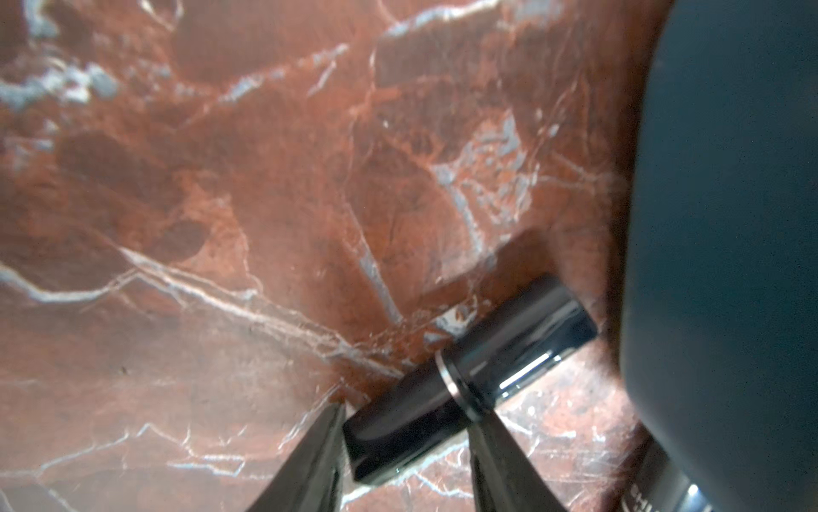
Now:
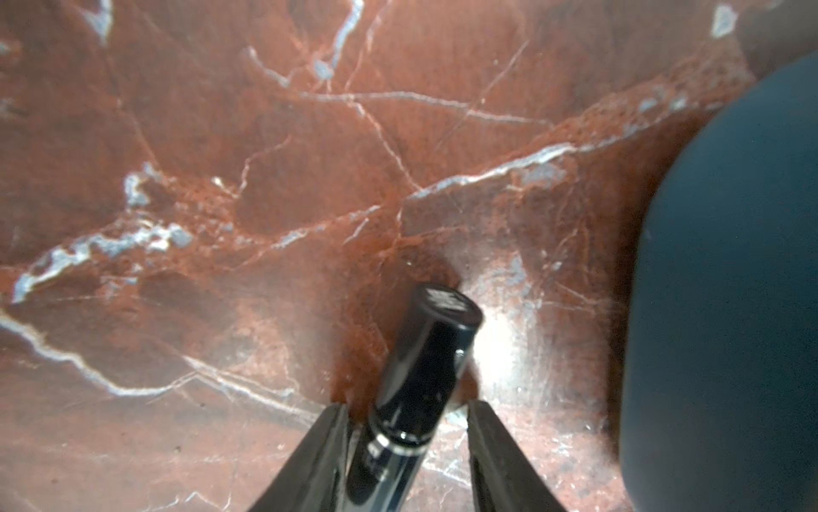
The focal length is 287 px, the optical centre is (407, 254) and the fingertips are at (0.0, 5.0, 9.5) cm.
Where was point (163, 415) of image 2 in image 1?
[101, 327]
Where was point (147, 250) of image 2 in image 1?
[62, 102]
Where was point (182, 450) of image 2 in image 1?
[127, 371]
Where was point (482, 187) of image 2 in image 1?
[468, 23]
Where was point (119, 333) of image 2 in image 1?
[36, 217]
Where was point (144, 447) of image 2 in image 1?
[81, 368]
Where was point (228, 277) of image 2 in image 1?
[168, 140]
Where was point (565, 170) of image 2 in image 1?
[563, 3]
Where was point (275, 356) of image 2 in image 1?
[232, 248]
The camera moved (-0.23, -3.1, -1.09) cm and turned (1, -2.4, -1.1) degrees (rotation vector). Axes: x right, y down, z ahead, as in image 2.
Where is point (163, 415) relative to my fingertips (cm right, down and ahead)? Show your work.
Same point in image 1: (101, 327)
Lens distortion: small
Corrected for the turn = (101, 327) rotated by (-1, 2.4, 1.1) degrees = (123, 324)
Shift in y = 324 - 415 = -91 px
Pixels from centre = 324 - 254 = 70 px
Depth = (focal length · move down - pixels from centre · move ahead) / shift = (287 · (-3.1) - 70 · (-1.09)) / (-91) = (-889.7 - (-76.3)) / (-91) = -813.4 / (-91) = 8.9 cm
Right of the camera ≈ -7.6 cm
Down from the camera ≈ 4.7 cm
From the fingertips = (right, down, depth) - fingertips = (-7.6, 4.7, 8.9) - (0.0, 5.0, 9.5) = (-7.6, -0.3, -0.6) cm
Would the fingertips close on that exact spot? no
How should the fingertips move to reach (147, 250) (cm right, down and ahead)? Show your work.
Same point in image 1: (62, 102)
Lens distortion: small
Corrected for the turn = (62, 102) rotated by (-1, 2.4, 1.1) degrees = (96, 109)
Shift in y = 109 - 250 = -141 px
Pixels from centre = 109 - 254 = -145 px
Depth = (focal length · move down - pixels from centre · move ahead) / shift = (287 · (-3.1) - (-145) · (-1.09)) / (-141) = (-889.7 - 158.05) / (-141) = -1047.75 / (-141) = 7.4 cm
Right of the camera = (x - centre x) · depth / focal length = (147 - 407) · 7.4 / 287 = -6.7 cm
Down from the camera = (y - centre y) · depth / focal length = (250 - 254) · 7.4 / 287 = -0.1 cm
From the fingertips = (right, down, depth) - fingertips = (-6.7, -0.1, 7.4) - (0.0, 5.0, 9.5) = (-6.7, -5.1, -2.1) cm
Would the fingertips close on that exact spot? no
